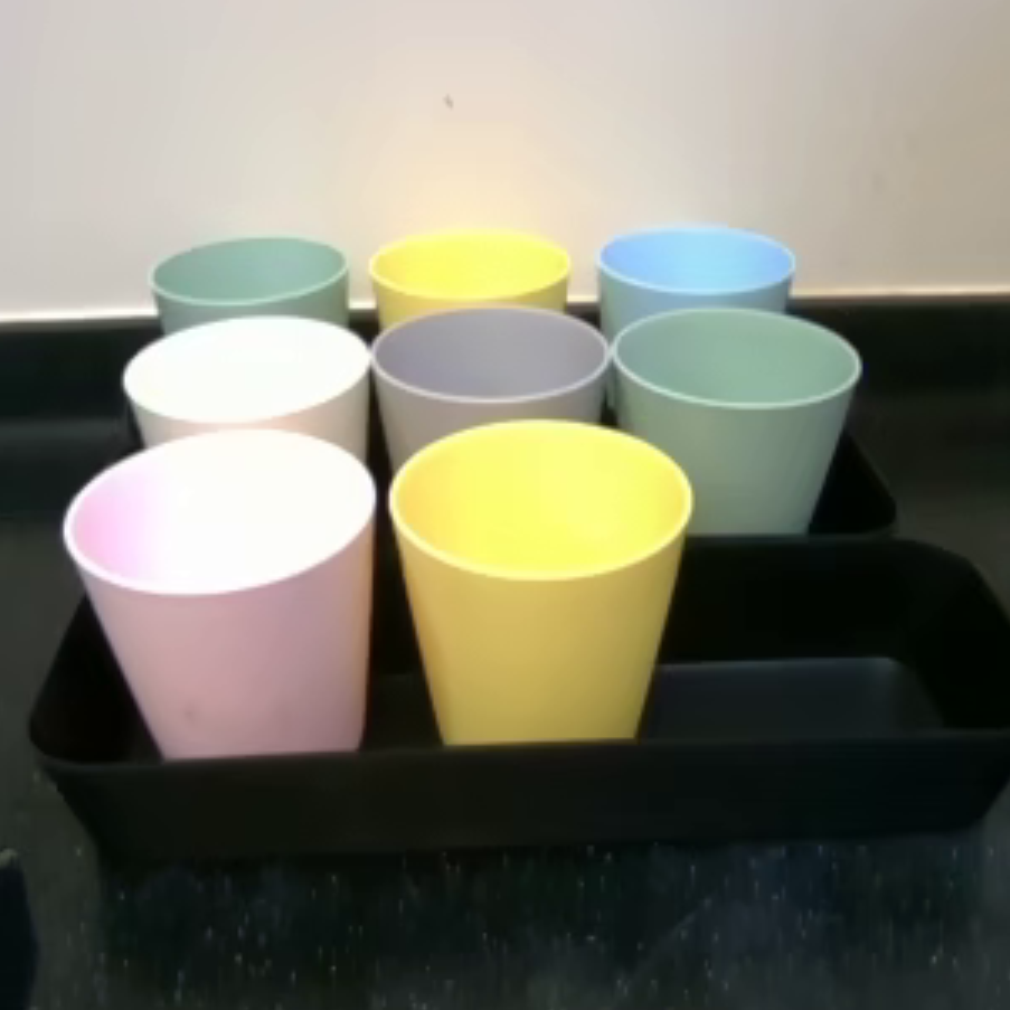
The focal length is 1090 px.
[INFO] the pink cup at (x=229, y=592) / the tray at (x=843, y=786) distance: 16cm.
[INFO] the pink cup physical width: 6cm.
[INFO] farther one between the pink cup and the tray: The tray.
